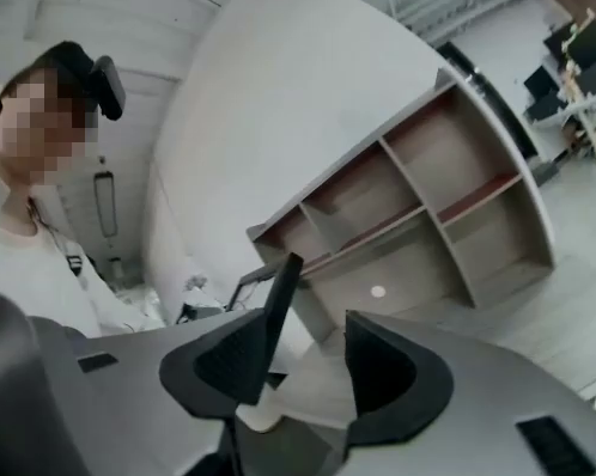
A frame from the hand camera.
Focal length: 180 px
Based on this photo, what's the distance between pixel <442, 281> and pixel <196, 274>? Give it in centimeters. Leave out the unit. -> 178.4
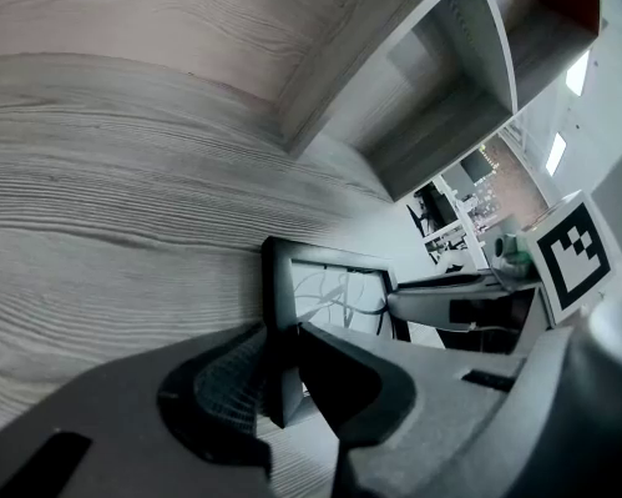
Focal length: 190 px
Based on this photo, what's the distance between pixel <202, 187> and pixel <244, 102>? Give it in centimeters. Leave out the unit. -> 12.9
